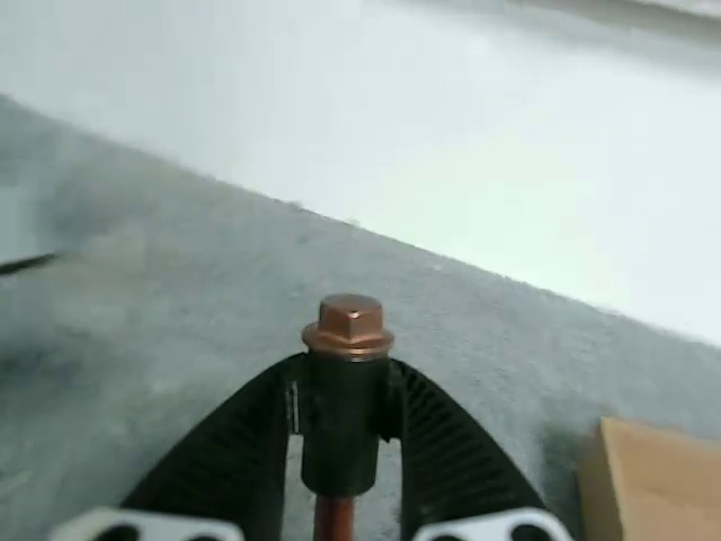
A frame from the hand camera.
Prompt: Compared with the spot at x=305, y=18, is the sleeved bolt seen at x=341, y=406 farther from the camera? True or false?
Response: False

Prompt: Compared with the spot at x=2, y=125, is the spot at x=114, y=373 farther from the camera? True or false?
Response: False

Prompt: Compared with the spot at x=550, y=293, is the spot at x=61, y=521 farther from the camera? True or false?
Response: False

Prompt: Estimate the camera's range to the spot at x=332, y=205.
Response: 0.487 metres

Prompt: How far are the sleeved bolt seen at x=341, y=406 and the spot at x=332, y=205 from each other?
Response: 0.385 metres

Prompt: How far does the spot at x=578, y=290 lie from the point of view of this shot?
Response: 0.437 metres

